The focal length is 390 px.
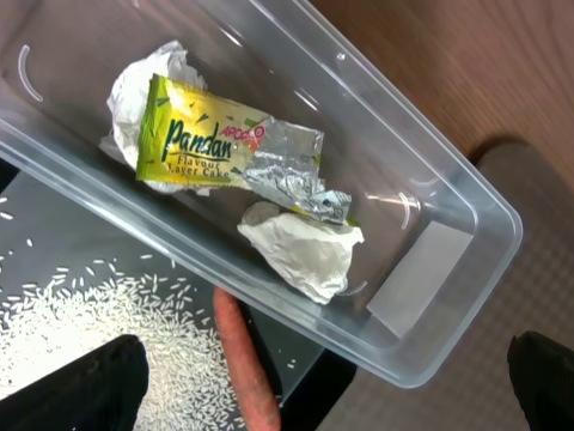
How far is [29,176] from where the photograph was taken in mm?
250

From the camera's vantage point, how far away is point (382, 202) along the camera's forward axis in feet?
1.036

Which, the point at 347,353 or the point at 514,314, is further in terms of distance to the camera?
the point at 514,314

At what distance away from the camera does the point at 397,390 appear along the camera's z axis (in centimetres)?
35.1

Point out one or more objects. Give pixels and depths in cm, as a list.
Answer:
- yellow-green snack wrapper [223, 144]: 23.9 cm
- crumpled white tissue [299, 246]: 26.2 cm

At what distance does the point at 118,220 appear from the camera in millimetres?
189

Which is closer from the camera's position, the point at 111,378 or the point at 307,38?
the point at 111,378

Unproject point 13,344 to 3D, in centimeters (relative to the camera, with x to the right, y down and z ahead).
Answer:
(-17.3, 8.2, 26.3)

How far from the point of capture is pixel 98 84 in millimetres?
254

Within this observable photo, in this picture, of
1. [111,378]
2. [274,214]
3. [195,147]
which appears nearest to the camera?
[111,378]

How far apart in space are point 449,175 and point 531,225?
0.608 ft

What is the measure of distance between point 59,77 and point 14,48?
2.5 cm

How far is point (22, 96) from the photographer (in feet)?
0.806

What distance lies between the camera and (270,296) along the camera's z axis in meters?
0.231

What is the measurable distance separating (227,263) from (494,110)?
267mm

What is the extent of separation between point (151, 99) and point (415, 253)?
0.222 metres

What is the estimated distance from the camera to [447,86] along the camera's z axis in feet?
1.031

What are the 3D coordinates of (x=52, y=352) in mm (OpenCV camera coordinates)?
(-154, 90, 270)
